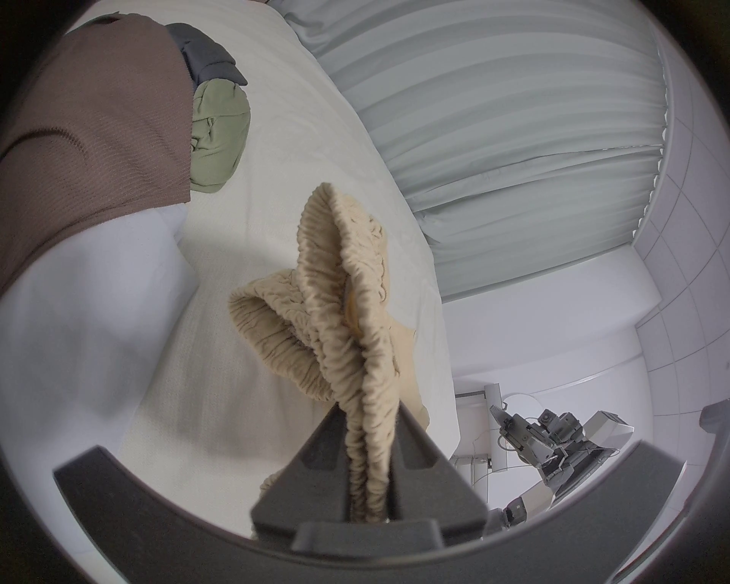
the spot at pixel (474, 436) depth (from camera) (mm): 1944
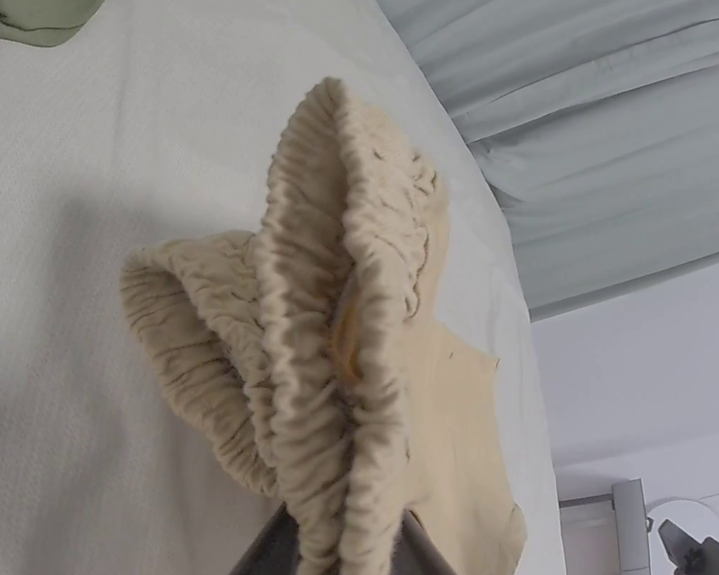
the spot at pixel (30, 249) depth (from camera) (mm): 100
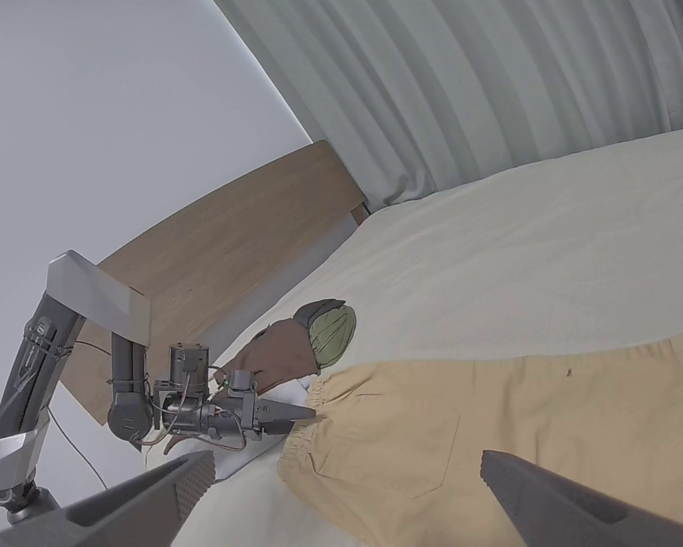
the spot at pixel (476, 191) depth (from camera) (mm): 1013
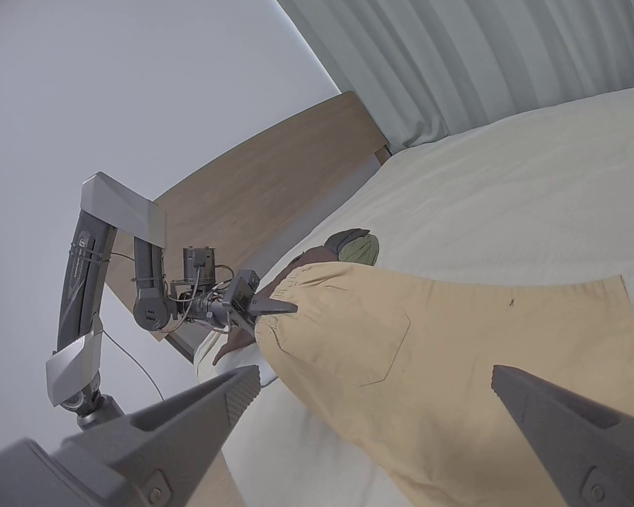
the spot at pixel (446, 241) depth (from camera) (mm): 464
